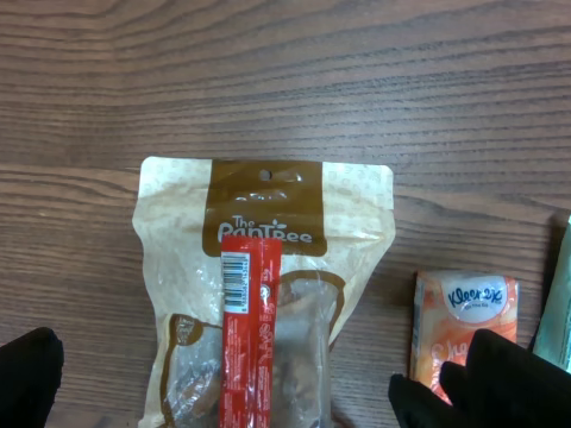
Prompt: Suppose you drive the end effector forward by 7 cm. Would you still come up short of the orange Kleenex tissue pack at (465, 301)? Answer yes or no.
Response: Yes.

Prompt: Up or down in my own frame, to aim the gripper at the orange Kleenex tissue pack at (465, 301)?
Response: Down.

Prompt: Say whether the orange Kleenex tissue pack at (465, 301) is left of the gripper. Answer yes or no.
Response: No.

